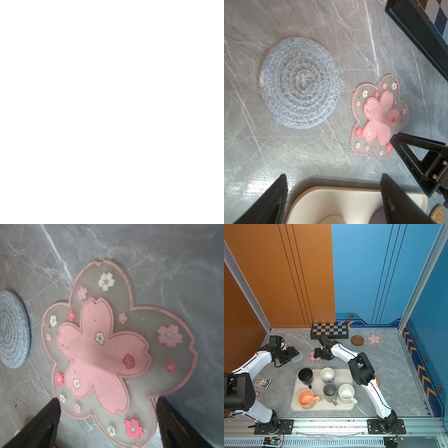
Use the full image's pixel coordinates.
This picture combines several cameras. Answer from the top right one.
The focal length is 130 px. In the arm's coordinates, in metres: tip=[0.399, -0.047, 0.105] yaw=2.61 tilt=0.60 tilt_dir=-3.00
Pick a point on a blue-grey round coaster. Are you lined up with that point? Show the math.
Blue-grey round coaster: at (300, 82)
Where the gripper would land, going straight down: (301, 142)
Gap right in the image ≈ -0.003 m
Gap up in the image ≈ 0.076 m
Image right, in the arm's axes = (cos(yaw), sin(yaw)) = (cos(2.61), sin(2.61)) = (-0.862, 0.507)
Image up, in the arm's axes = (-sin(yaw), cos(yaw)) = (-0.507, -0.862)
Move = gap right * image right + gap up * image up = -0.003 * (-0.862, 0.507) + 0.076 * (-0.507, -0.862) = (-0.036, -0.067) m
Target = tip + move = (0.399, -0.047) + (-0.036, -0.067) = (0.363, -0.114) m
Length of the move = sqrt((-0.036)^2 + (-0.067)^2) = 0.076 m
Lined up (within 0.02 m)? 0.076 >= 0.02, so no
